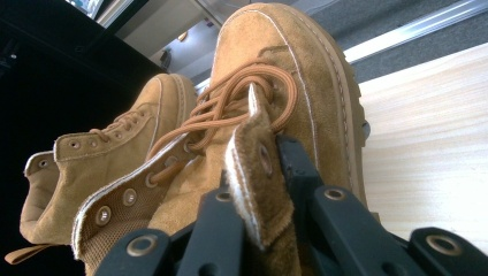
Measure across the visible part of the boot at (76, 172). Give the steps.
Real span ≈ 25.6 cm
Opposite edges: (21, 231), (167, 75)
Span in the image = √((167 − 21)² + (231 − 75)²) = 214 px
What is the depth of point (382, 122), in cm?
36.2
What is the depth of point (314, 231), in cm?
7.4
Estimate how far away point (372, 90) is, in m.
0.387
